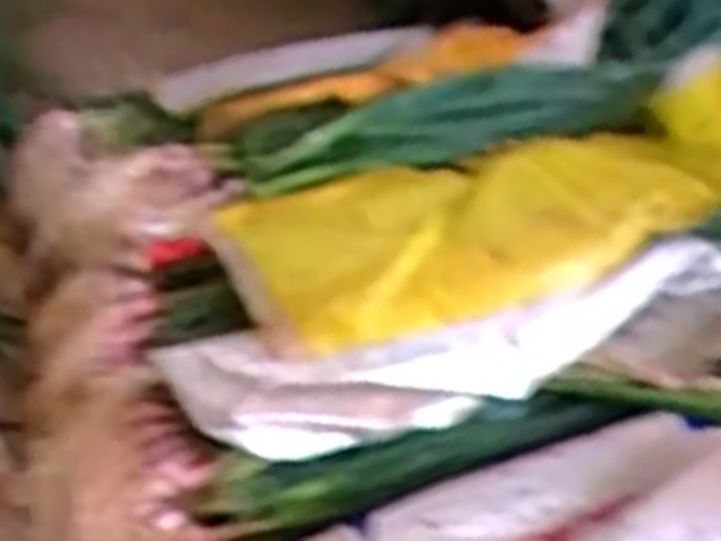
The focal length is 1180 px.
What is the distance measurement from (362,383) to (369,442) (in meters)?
0.053

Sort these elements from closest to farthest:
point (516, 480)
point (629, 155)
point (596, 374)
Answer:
point (516, 480), point (596, 374), point (629, 155)

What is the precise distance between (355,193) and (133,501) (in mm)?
319

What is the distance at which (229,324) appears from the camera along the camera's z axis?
3.364 ft

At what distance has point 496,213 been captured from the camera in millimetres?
925

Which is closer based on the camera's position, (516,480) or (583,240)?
(516,480)

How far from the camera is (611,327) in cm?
89.1

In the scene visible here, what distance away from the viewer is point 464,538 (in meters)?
0.720

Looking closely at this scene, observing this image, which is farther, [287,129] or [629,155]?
[287,129]

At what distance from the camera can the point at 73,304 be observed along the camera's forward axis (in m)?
1.085

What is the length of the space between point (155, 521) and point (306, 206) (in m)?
0.305

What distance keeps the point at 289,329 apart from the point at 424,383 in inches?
5.41

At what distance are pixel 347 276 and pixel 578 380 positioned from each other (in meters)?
0.185

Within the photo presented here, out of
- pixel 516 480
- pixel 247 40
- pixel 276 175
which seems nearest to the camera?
pixel 516 480

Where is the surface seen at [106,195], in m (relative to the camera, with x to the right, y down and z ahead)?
(-0.251, -0.074, 1.158)

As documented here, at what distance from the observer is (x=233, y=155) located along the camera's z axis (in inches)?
45.06

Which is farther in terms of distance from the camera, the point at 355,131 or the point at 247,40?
the point at 247,40

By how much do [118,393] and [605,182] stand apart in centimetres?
42.0

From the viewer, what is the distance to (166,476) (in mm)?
896

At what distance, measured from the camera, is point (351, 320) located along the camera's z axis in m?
0.894

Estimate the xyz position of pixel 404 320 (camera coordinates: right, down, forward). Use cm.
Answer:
(3.3, 3.8, 90.0)

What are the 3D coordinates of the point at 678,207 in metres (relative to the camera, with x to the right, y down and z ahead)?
(0.254, -0.050, 0.958)

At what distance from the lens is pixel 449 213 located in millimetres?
923
